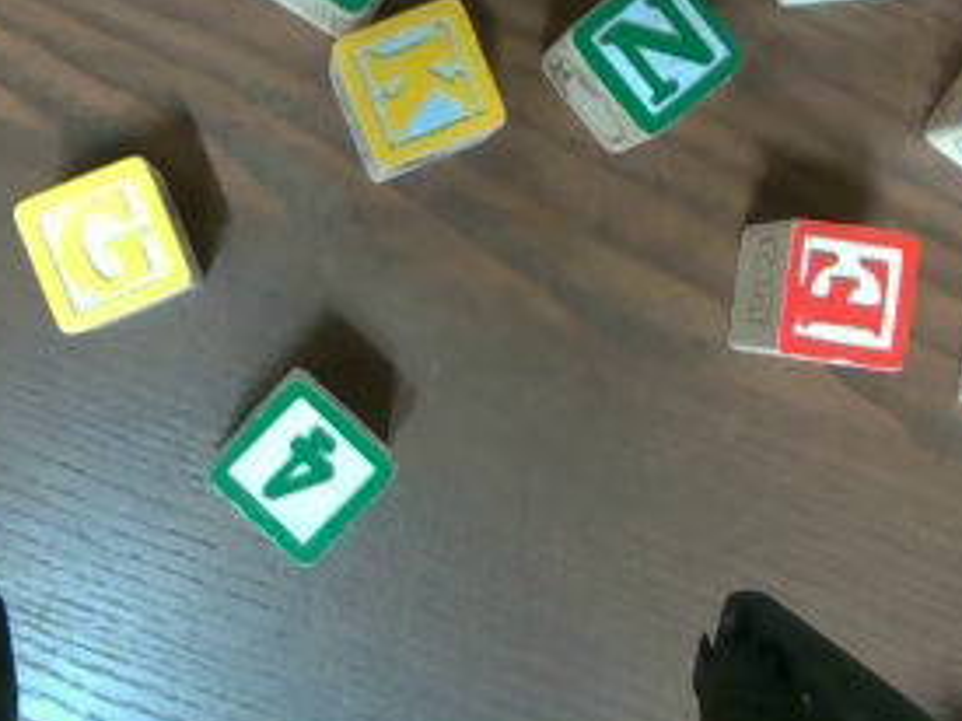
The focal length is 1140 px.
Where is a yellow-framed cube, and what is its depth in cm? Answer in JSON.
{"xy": [113, 257], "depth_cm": 24.0}
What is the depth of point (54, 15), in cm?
27.2
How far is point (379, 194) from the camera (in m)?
0.274
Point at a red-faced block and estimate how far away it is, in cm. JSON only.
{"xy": [827, 274], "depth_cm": 24.7}
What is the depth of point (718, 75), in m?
0.248
